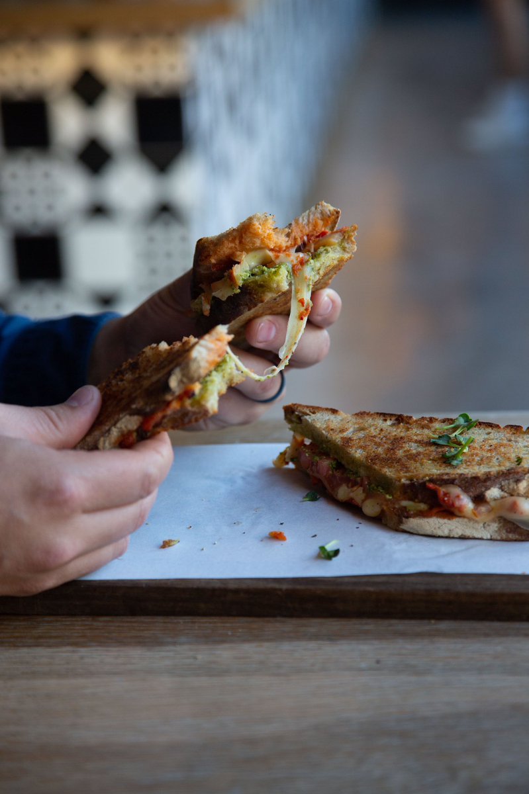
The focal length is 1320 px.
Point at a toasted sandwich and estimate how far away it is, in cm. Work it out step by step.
Location: (267, 271)
Edge pixels: (193, 309), (355, 227)
Size in pixels = sqrt((355 - 193)^2 + (309 - 227)^2) = 182 px
True size: about 8.0 cm
Depth = focal length * true size / size in pixels = 1320 * 8.0 / 182 = 58.0 cm
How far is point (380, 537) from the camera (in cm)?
52.6
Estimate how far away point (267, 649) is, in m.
0.476
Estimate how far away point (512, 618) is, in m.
0.487
